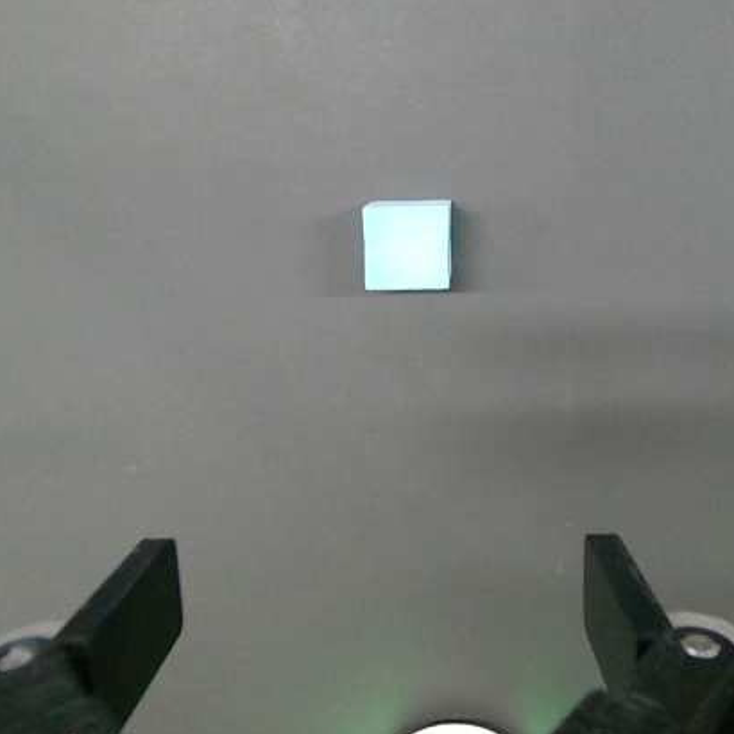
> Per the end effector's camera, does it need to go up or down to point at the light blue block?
Up.
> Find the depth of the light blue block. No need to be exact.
495mm.
